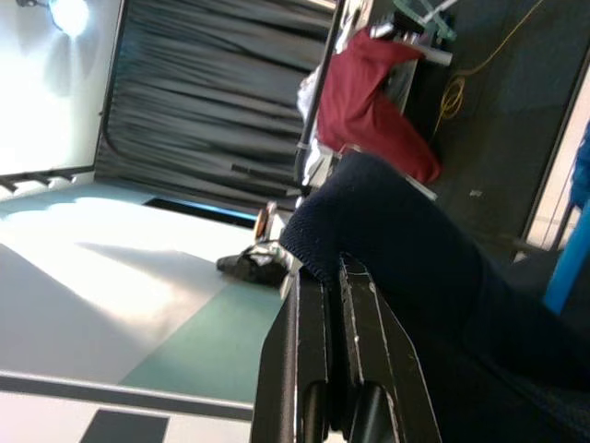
Which one's further back, the spot at pixel (336, 401) or the spot at pixel (354, 224)? Answer in a sentence.
Answer:
The spot at pixel (354, 224) lies farther out.
The spot at pixel (379, 346) is how far from the camera? A rough figure will do. Answer in a sentence.
Answer:
Its depth is about 66mm.
Say whether the spot at pixel (375, 338) is located less than 100mm from the camera that shot this. (Y/N)
Answer:
Y.
